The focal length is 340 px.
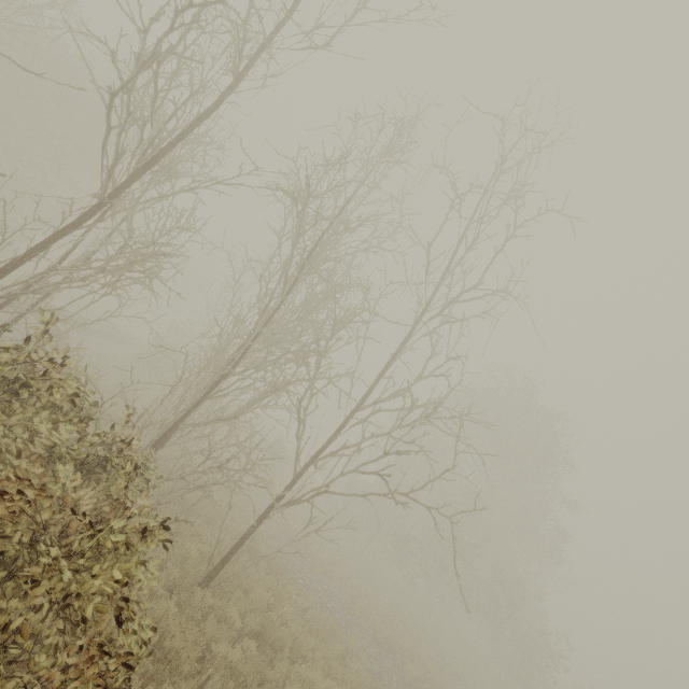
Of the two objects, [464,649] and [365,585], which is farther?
[464,649]

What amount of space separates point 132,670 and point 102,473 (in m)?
3.08

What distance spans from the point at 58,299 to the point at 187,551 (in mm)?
20143

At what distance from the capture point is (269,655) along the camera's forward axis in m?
8.19

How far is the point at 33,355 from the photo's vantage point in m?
4.60

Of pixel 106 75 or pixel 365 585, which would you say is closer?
pixel 365 585

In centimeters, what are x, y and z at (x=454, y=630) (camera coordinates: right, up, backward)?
(794, -2057, -2480)

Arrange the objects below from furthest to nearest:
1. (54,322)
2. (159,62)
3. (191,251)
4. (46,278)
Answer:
1. (191,251)
2. (46,278)
3. (159,62)
4. (54,322)

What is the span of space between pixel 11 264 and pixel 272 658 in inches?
401

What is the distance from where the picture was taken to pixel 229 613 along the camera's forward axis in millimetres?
7914

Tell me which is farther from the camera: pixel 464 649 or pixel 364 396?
pixel 464 649

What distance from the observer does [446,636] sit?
2197 centimetres

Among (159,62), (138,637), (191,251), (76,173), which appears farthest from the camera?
(191,251)

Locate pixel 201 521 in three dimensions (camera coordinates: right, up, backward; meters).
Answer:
(-4.55, -5.65, -11.00)

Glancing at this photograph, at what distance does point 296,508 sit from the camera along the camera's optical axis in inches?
855

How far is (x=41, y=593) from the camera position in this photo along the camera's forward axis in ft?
11.6

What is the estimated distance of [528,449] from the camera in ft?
78.0

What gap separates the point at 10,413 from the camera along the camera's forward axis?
446cm

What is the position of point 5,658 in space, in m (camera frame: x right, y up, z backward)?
(-3.80, -3.53, -3.87)

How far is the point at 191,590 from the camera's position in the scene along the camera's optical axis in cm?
753

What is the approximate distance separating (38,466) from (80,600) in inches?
61.2

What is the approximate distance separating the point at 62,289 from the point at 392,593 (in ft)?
79.0
